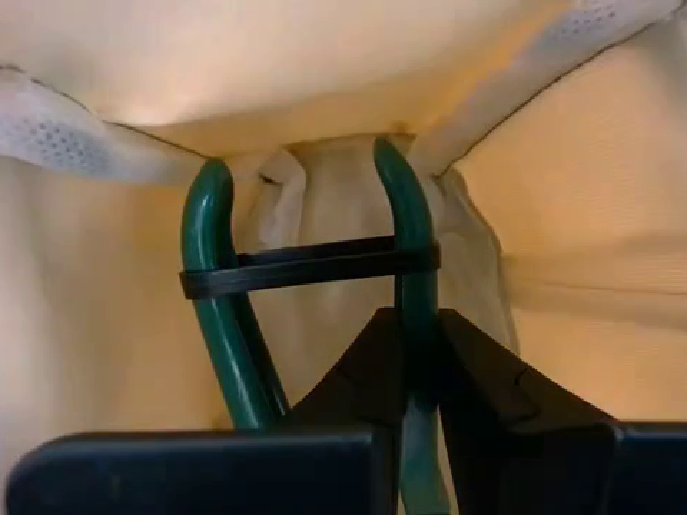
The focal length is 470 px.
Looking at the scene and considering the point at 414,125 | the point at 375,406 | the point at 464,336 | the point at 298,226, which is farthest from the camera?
the point at 298,226

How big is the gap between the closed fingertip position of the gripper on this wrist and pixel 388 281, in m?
0.046

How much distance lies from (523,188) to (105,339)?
0.142m

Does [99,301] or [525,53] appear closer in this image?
[525,53]

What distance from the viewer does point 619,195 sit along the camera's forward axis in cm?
7.7

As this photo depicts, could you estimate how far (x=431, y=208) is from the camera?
13.6 cm

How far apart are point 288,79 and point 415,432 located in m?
0.073

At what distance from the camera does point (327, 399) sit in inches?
2.58

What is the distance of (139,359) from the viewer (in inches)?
6.48

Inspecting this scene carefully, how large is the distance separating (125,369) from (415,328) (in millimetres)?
114

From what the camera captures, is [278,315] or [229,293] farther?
[278,315]

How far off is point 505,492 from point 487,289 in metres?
0.083

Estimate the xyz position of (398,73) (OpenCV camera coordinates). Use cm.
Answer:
(1.1, -3.5, 8.8)

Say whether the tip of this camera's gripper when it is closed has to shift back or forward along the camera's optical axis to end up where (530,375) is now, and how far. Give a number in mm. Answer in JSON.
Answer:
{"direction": "back", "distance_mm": 37}

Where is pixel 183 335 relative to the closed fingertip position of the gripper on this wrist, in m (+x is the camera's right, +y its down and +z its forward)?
(-0.075, 0.009, 0.059)

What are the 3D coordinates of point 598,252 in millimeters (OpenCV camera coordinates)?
(51, -1, 89)

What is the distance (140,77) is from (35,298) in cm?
12.5

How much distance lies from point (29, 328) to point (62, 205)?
0.141ft

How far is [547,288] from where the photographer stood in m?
0.113

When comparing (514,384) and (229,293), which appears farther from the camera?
(229,293)

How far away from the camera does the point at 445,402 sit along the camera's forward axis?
87 millimetres

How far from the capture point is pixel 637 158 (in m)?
0.070

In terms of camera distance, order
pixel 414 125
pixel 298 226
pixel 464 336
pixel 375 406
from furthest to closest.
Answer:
pixel 298 226, pixel 414 125, pixel 464 336, pixel 375 406

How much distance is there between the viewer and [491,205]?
122 mm

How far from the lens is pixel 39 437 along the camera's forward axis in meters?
0.165

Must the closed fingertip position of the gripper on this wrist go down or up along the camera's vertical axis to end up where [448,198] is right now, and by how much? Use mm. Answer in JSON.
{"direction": "up", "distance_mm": 36}

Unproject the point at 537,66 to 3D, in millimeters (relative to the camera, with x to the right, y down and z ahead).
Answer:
(32, -31, 73)
